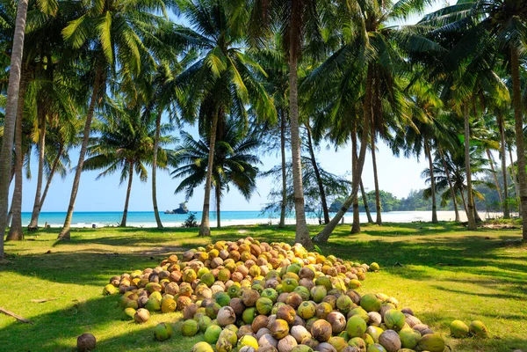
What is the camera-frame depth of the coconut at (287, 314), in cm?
301.2
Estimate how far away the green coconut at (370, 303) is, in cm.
329.7
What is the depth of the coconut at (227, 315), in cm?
325.0
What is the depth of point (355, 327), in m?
2.836
